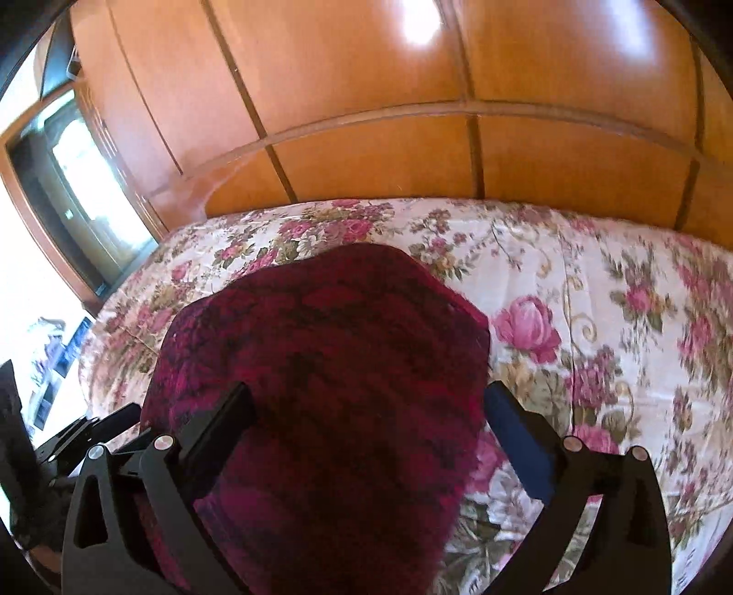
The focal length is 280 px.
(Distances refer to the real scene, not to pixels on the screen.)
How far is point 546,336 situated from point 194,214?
0.986 m

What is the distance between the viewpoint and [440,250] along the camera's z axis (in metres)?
0.285

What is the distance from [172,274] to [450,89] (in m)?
0.598

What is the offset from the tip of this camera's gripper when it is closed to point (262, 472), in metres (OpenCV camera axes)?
(-0.040, 0.027, -0.042)

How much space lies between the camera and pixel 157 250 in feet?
2.005

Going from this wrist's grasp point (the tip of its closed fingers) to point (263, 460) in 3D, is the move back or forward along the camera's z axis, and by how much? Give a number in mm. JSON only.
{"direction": "back", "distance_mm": 39}

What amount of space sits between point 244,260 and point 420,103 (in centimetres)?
36.4

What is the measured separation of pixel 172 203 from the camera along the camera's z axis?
782mm

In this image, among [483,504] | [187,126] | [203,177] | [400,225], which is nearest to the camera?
[483,504]

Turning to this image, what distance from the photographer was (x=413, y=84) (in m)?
0.316

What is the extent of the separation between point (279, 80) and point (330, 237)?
0.337 metres

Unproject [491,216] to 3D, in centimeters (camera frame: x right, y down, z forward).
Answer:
(15.0, -10.3, 29.6)

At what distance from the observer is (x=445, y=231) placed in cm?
30.2

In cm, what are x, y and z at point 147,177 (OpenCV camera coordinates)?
(-79.3, -46.0, 71.6)

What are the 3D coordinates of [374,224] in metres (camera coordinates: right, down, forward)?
(0.012, -0.103, 0.353)

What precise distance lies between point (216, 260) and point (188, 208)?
1.734 ft

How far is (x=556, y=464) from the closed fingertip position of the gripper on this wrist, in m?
0.092

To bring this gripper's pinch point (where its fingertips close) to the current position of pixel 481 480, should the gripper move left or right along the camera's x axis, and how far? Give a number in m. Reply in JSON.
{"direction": "right", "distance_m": 0.070}

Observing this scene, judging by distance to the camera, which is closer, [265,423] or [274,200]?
[265,423]

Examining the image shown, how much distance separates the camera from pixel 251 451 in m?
0.093

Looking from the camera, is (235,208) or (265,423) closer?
(265,423)

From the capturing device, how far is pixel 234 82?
15.23 inches

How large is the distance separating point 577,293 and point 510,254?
8.0 cm

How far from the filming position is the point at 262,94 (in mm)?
405

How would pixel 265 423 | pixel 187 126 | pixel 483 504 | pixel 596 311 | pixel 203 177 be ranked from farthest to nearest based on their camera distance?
pixel 203 177
pixel 187 126
pixel 596 311
pixel 483 504
pixel 265 423

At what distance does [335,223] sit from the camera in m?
0.383

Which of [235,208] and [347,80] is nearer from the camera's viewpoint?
[347,80]
